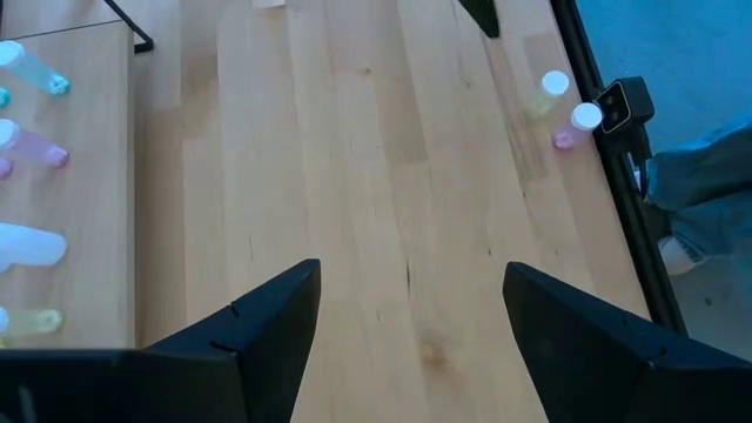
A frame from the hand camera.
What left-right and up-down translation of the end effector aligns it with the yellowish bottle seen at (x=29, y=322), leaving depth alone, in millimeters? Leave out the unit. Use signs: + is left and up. 331, -155
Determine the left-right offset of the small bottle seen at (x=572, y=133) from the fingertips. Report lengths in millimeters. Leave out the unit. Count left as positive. -198
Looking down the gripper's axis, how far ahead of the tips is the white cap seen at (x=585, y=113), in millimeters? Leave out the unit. 287
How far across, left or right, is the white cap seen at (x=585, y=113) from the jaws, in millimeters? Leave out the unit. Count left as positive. -191
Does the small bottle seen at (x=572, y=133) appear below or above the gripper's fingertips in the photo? Above
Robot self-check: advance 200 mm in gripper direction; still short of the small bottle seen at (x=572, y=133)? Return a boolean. True
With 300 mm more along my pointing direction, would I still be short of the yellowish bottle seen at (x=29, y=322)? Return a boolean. False
